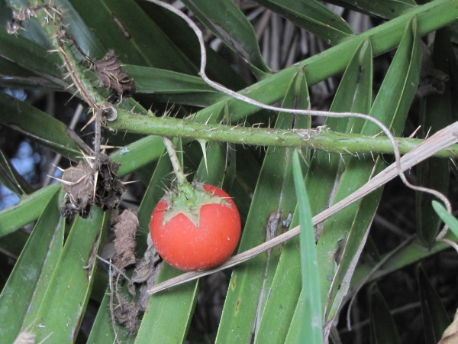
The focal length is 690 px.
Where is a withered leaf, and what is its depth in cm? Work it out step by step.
Location: (146, 274)
Opposite edges: (138, 306), (150, 237)
Size in the image = √((150 - 138)² + (306 - 237)²) = 70 px
Physical size ≈ 2.2 cm
Depth = focal length · physical size / size in the image = 690 · 2.2 / 70 = 21.7 cm
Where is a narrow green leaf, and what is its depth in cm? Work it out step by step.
Location: (363, 170)
Opposite edges: (327, 319), (414, 19)
Size in the image = √((414 - 327)² + (319 - 19)²) = 312 px
Physical size ≈ 9.5 cm
Depth = focal length · physical size / size in the image = 690 · 9.5 / 312 = 21.0 cm
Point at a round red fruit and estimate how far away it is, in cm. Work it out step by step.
Location: (195, 227)
Opposite edges: (153, 241), (238, 213)
Size in the image = √((238 - 153)² + (241 - 213)²) = 89 px
Physical size ≈ 2.5 cm
Depth = focal length · physical size / size in the image = 690 · 2.5 / 89 = 19.4 cm
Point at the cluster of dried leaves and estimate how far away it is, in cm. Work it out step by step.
Location: (139, 274)
Opposite edges: (130, 211), (131, 333)
Size in the image = √((131 - 130)² + (333 - 211)²) = 122 px
Physical size ≈ 3.8 cm
Depth = focal length · physical size / size in the image = 690 · 3.8 / 122 = 21.5 cm
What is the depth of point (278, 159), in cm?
21.8
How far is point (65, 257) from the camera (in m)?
0.217
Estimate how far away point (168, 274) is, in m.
0.211
